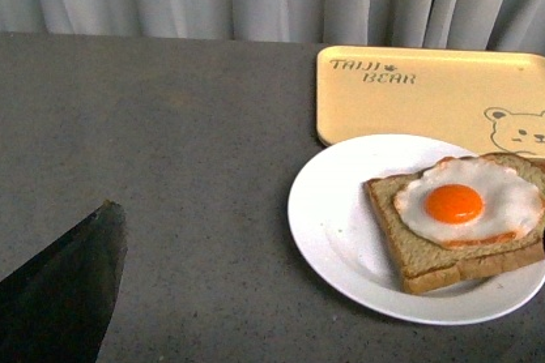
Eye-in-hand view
**In this picture, the plate at (332, 216) is left of the gripper or right?**
right

**Would moving the gripper 20 inches in its pointing direction leave it still before the plate at (332, 216)?**
no

